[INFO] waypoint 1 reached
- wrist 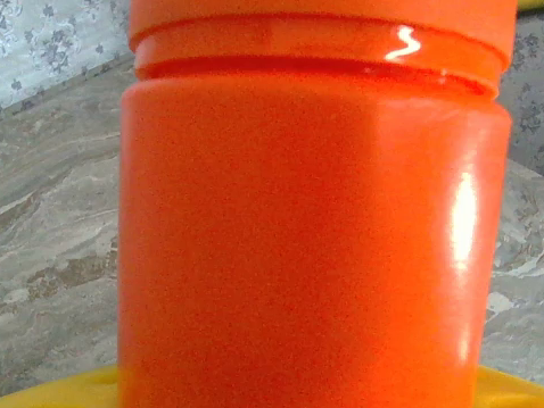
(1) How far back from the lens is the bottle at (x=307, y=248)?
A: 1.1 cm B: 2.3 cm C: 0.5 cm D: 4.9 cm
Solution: D: 4.9 cm
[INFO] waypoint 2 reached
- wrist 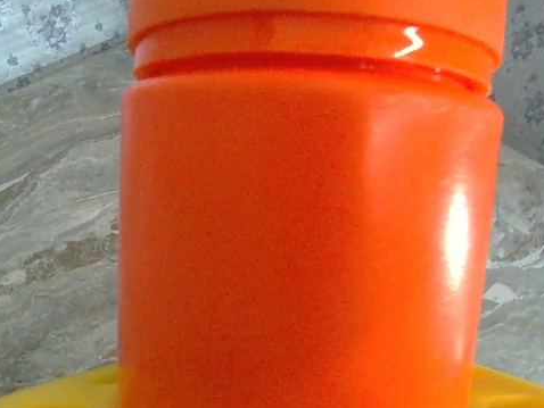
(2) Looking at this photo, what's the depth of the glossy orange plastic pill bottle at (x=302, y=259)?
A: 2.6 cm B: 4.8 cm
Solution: B: 4.8 cm
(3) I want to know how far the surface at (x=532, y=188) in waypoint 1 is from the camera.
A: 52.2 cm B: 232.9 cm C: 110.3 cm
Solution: A: 52.2 cm
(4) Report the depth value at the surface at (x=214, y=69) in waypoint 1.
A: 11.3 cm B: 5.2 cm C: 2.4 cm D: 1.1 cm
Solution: B: 5.2 cm
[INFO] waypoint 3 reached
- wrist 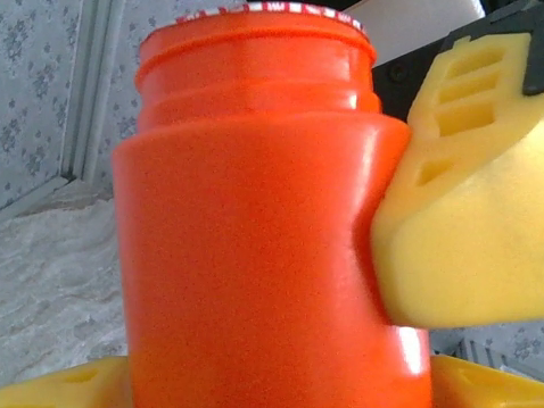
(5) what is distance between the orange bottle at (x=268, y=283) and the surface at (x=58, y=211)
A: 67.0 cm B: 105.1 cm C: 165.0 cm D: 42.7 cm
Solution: A: 67.0 cm
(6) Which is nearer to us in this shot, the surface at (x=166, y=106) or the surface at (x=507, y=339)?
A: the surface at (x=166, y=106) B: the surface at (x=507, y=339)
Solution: A: the surface at (x=166, y=106)
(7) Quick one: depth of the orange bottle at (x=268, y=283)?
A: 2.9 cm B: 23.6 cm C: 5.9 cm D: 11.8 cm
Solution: C: 5.9 cm
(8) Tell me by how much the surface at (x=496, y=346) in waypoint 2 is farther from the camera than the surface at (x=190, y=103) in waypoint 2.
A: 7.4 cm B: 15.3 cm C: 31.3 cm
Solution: C: 31.3 cm
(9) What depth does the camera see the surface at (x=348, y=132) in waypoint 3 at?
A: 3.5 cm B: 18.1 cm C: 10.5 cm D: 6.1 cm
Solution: D: 6.1 cm
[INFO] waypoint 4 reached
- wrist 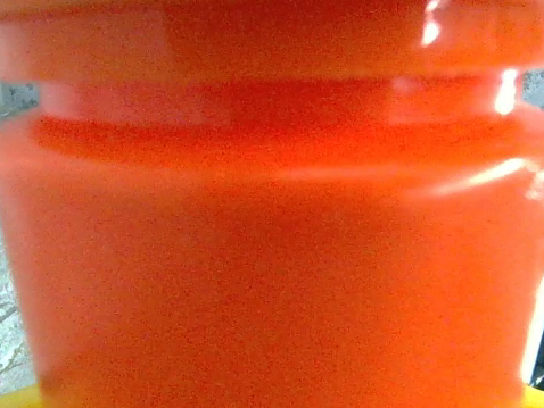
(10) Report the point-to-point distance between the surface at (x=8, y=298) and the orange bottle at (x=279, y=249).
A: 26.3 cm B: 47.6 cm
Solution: B: 47.6 cm
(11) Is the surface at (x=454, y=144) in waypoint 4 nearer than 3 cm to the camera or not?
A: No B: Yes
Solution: A: No
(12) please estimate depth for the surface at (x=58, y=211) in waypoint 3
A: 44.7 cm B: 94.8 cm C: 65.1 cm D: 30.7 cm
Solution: C: 65.1 cm
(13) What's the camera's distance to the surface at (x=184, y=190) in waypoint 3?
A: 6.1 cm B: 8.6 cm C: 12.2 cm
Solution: A: 6.1 cm
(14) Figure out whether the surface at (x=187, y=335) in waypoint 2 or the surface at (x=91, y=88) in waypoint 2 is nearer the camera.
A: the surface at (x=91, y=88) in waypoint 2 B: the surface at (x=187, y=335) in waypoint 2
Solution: B: the surface at (x=187, y=335) in waypoint 2
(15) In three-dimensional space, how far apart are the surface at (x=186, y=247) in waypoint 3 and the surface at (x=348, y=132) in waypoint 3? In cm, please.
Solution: 2.7 cm
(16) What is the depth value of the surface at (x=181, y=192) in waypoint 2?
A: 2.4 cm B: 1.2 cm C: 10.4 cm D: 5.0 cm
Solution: D: 5.0 cm
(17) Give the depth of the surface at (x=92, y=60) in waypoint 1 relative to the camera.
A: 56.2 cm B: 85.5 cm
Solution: A: 56.2 cm
